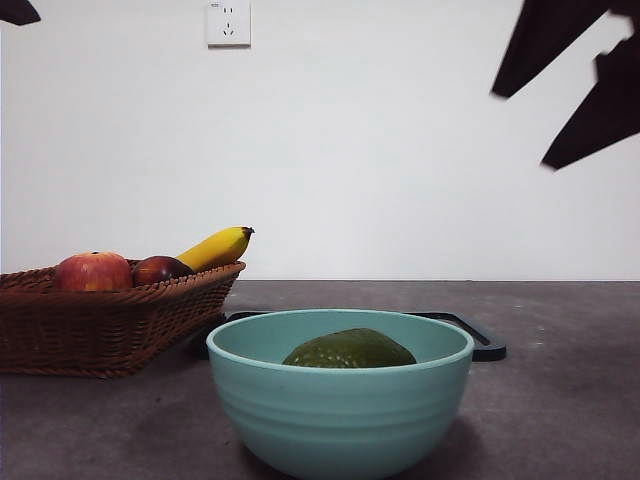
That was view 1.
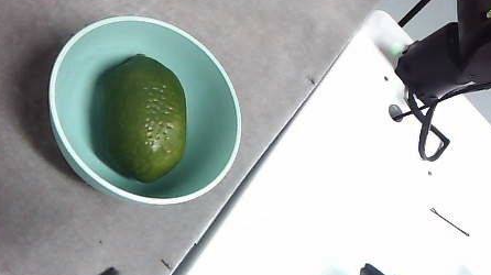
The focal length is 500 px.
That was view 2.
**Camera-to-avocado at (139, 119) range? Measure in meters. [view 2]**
The depth at the avocado at (139, 119) is 0.297 metres.

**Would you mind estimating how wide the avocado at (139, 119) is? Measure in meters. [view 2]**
Width-wise, the avocado at (139, 119) comes in at 0.048 metres.

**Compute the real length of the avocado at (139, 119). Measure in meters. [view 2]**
Tip to tip, the avocado at (139, 119) measures about 0.084 metres.

